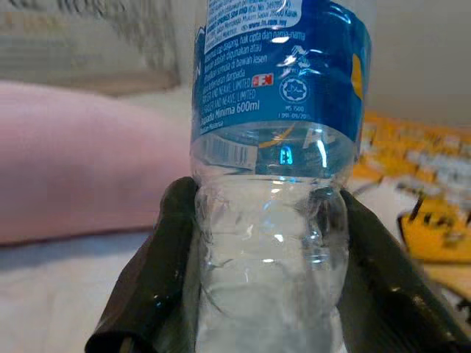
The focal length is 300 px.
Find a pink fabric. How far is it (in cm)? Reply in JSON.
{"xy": [89, 162], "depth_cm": 27.4}
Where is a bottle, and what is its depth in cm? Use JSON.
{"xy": [282, 65], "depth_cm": 7.3}
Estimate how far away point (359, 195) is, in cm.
47.0
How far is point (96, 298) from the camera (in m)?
0.265
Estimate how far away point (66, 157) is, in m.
0.266
